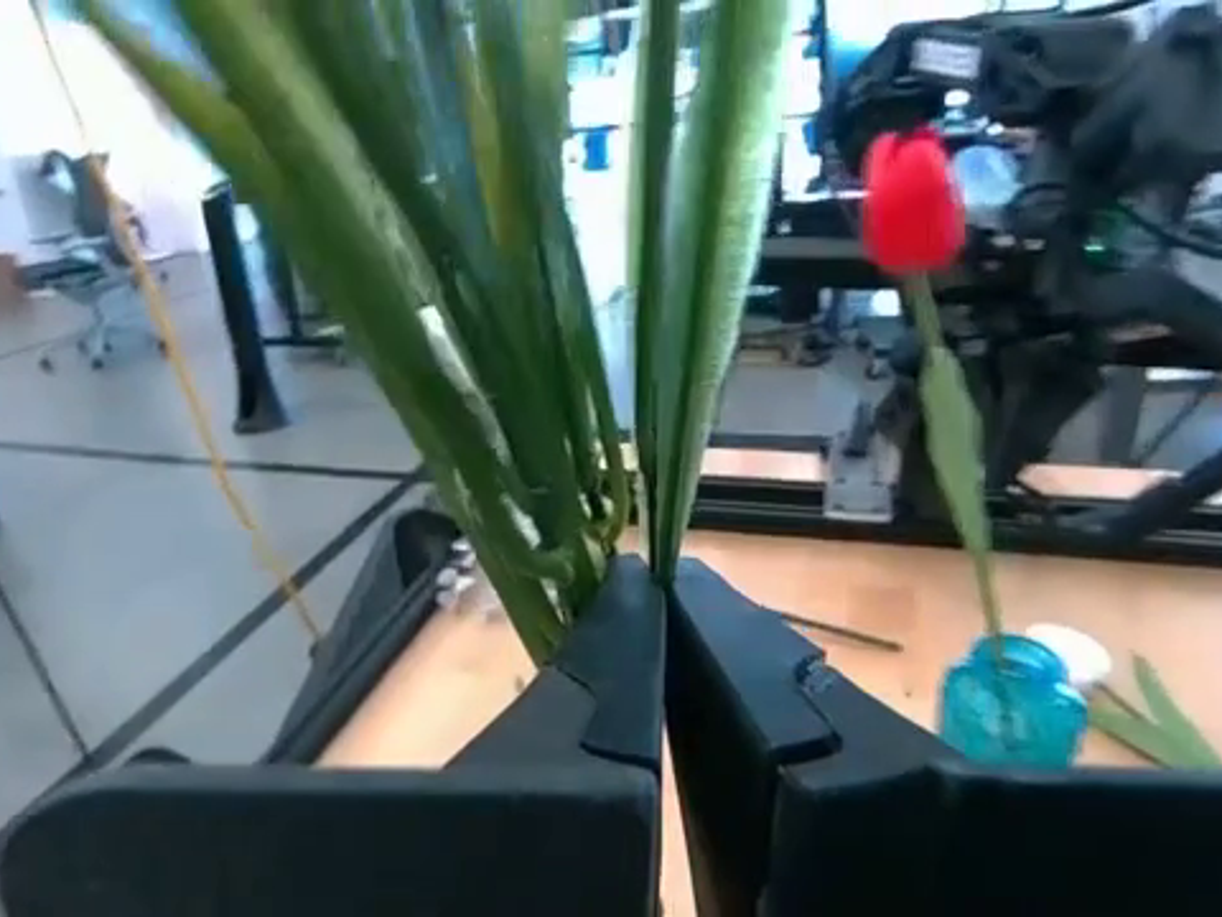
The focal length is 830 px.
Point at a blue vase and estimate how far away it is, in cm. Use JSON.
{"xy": [1032, 737], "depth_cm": 32.7}
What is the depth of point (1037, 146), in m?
0.439
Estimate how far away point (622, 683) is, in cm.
7.1
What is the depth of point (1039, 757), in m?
0.325
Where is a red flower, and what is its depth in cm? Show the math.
Pixel: (915, 205)
Edge pixels: (900, 136), (919, 270)
Size in the image = √((919 - 900)² + (270 - 136)²) = 135 px
Actual size ≈ 4.5 cm
Distance = focal length · actual size / size in the image = 830 · 4.5 / 135 = 27.7 cm
